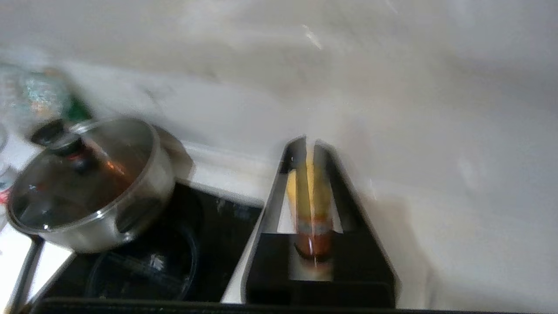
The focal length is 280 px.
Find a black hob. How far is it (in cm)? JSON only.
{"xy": [175, 265], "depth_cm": 48.1}
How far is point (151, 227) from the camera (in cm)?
53.1
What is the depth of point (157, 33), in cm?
39.9
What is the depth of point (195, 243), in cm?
50.3
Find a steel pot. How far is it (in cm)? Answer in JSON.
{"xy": [88, 206], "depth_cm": 47.9}
